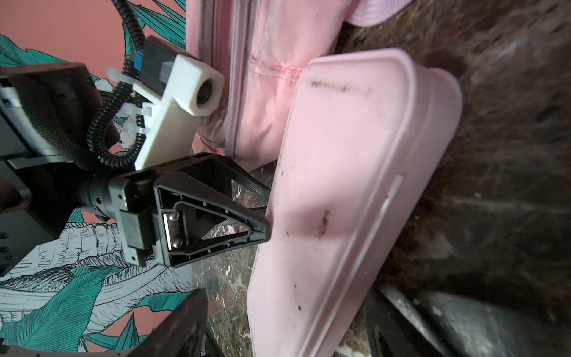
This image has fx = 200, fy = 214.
Relative to my fingers, the case located at 339,185 is on my right.
Viewed through the wrist-mounted camera, the case located at 339,185 is displaced vertically from the gripper's boresight by 5 cm up.
Counting only the direction the gripper points, the case located at 339,185 is ahead of the jaw tips by 1 cm.
